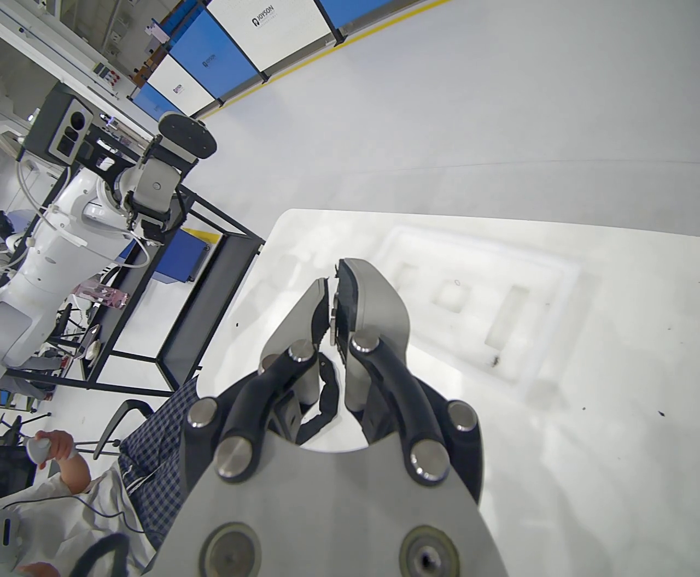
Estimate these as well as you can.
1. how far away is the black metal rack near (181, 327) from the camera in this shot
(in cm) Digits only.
130.6
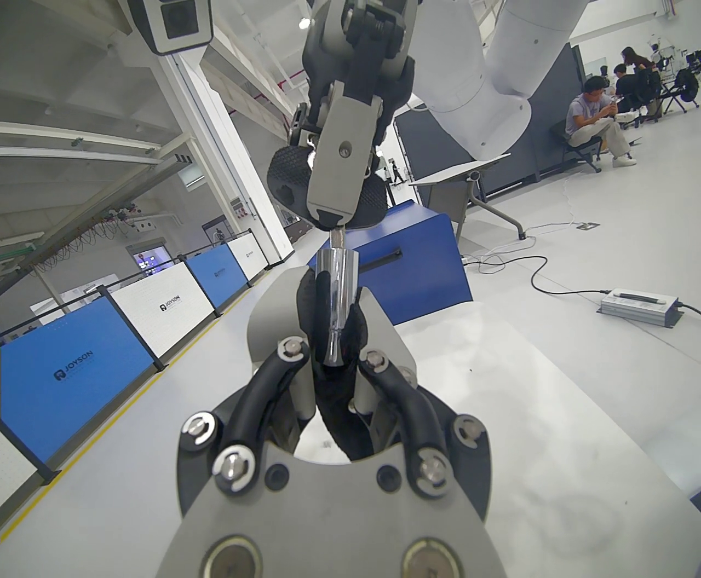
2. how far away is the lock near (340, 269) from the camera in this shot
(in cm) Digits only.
11.5
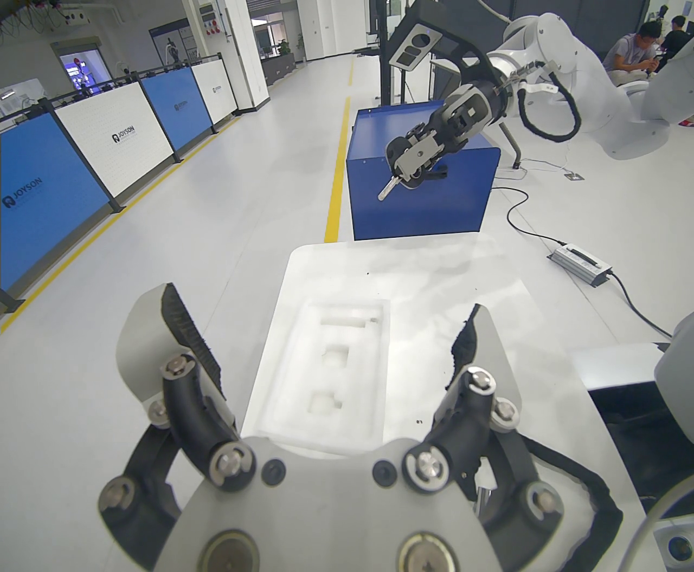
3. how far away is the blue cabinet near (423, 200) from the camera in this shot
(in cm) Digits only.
76.2
